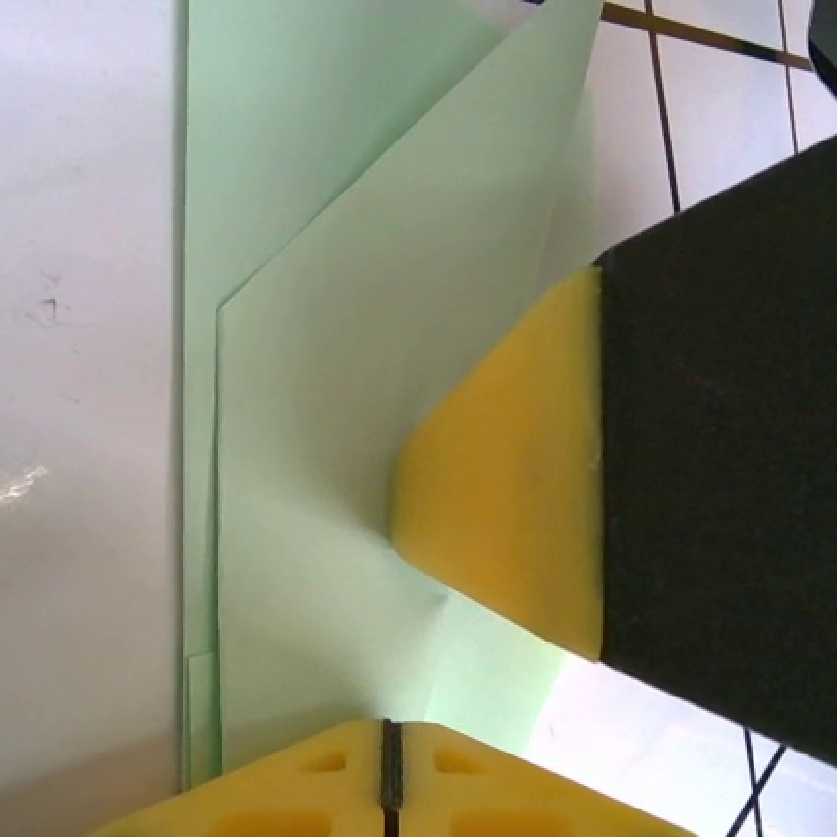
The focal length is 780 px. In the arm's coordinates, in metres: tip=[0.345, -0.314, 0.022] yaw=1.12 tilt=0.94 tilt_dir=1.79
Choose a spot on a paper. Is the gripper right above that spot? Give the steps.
Paper: pixel (327, 393)
Where the gripper would land: (324, 740)
Offset right in the picture ≈ -0.001 m
Offset up in the picture ≈ 0.045 m
Picture right, in the arm's axes = (cos(yaw), sin(yaw)) = (cos(1.12), sin(1.12)) = (0.436, 0.900)
Picture up, in the arm's axes = (-sin(yaw), cos(yaw)) = (-0.900, 0.436)
Move = offset right · picture right + offset up · picture up = -0.001 · (0.436, 0.900) + 0.045 · (-0.900, 0.436) = (-0.041, 0.019) m
Target = tip + move = (0.345, -0.314) + (-0.041, 0.019) = (0.304, -0.295) m
Distance to move = √((-0.041)² + 0.019²) = 0.045 m
Lined up (within 0.02 m)? 0.045 ≥ 0.02, so no
